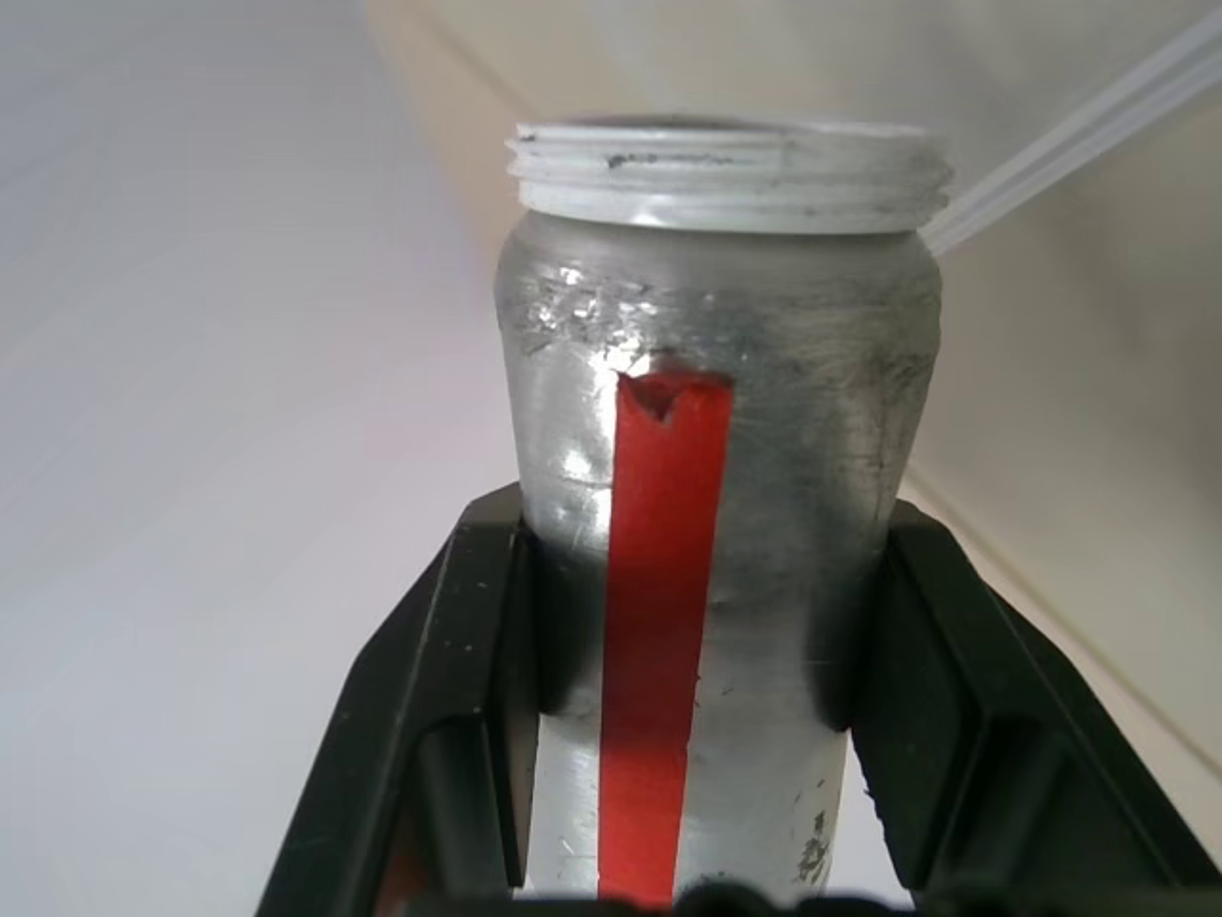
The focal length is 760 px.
Q1. Please, the length of the lid? Reply in plain English.
A1. In real life, the lid is about 1.5 inches long.

